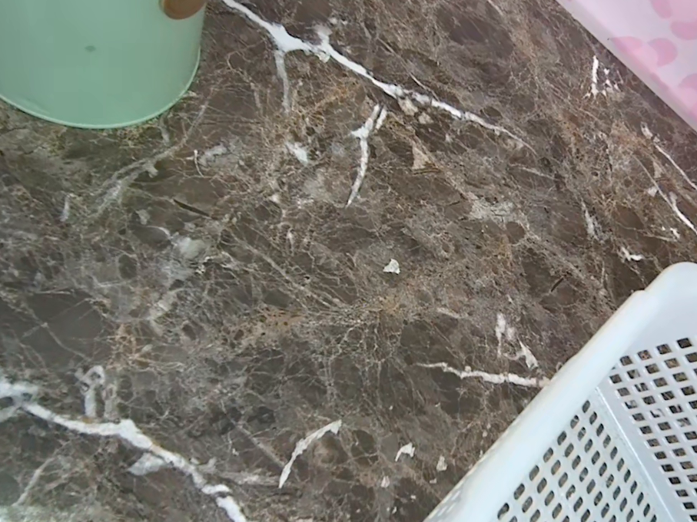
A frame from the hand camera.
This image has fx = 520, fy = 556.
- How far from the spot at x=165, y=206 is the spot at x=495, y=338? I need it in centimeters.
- It's about 20.4 centimeters.
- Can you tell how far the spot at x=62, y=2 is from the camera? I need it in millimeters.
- 205 millimeters or so.
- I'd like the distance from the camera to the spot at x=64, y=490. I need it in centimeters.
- Somewhere near 24.2 centimeters.
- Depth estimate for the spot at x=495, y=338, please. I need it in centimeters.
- I'd estimate 32.9 centimeters.
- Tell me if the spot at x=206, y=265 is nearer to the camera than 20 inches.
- yes
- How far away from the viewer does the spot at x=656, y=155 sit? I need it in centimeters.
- 43.6 centimeters from the camera.
